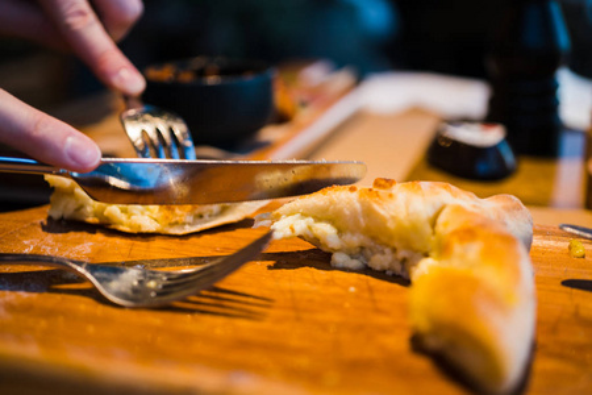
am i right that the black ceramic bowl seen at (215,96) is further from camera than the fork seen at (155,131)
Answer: Yes
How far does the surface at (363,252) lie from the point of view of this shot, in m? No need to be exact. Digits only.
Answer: 0.33
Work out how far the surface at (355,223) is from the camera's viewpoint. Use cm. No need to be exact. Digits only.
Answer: 33
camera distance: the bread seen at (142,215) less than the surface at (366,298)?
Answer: No
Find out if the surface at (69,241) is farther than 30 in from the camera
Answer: No
